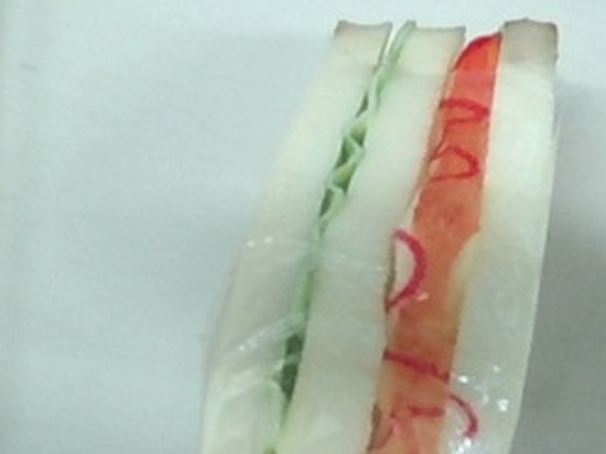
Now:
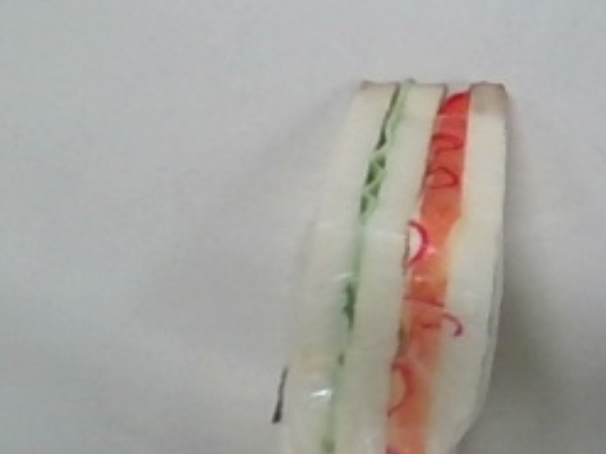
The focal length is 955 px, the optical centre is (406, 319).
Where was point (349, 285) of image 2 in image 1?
moved
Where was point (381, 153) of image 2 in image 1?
moved
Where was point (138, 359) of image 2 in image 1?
out of view
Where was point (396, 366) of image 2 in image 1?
moved
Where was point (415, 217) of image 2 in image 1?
moved
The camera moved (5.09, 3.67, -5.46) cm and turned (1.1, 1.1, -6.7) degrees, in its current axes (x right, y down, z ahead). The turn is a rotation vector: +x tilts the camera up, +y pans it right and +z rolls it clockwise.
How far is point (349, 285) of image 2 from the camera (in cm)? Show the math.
Same point in image 1: it moved, so can't triangulate
Estimated depth ≈ 23.6 cm
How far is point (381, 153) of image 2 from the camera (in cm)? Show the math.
Same point in image 1: it moved, so can't triangulate
Estimated depth ≈ 26.2 cm
